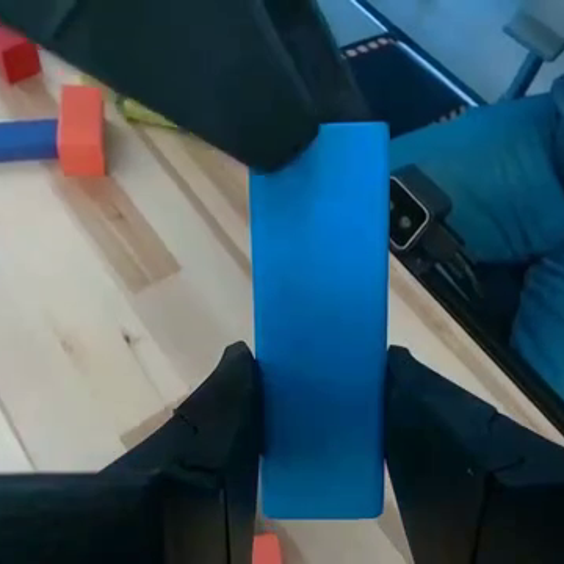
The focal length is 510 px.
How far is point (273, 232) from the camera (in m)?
0.089
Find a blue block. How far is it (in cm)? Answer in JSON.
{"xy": [318, 201], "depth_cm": 8.9}
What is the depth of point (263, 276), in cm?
9.0
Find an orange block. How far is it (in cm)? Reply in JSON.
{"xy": [82, 104], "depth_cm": 35.6}
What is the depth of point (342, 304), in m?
0.090
